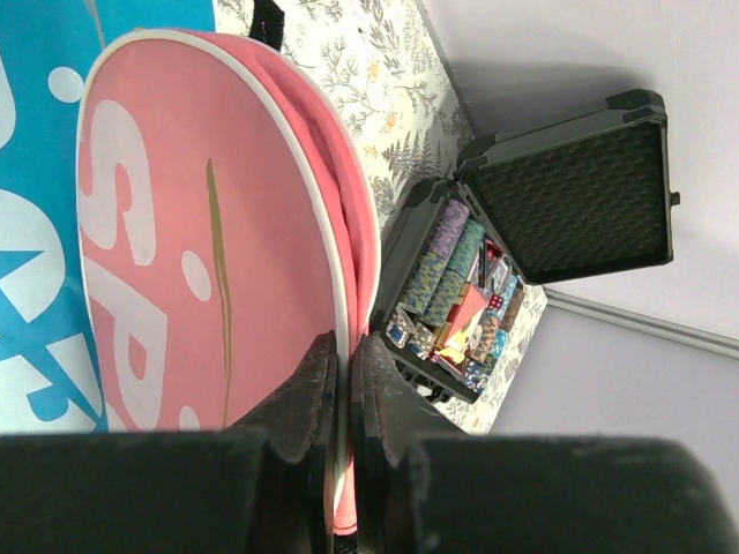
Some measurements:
the spot at (192, 451) to the spot at (17, 114) dist (cm):
30.9
range to the spot at (27, 238) (cm):
27.9
the spot at (731, 268) vs the spot at (156, 189) closest:
spot at (156, 189)
real distance the spot at (652, 383) to the spot at (156, 189) (cm):
99.7
closest between the spot at (17, 114) and the spot at (652, 383):
spot at (17, 114)
3D dist the spot at (27, 238) to the spot at (560, 249) (cm):
65.8
